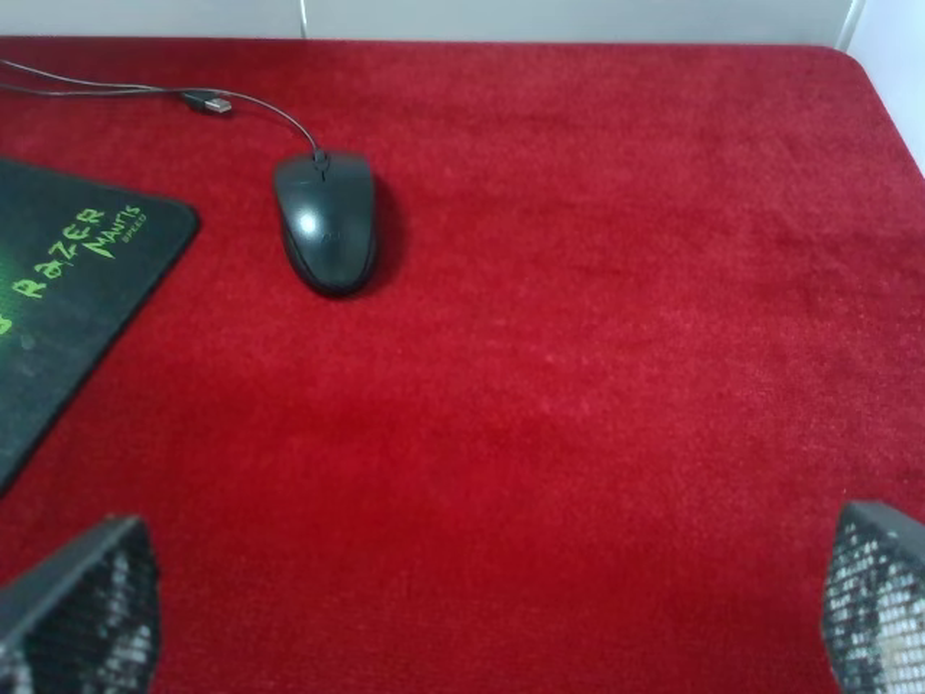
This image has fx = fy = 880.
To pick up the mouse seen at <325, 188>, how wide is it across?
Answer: 1.9 inches.
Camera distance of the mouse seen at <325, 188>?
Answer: 19.1 inches.
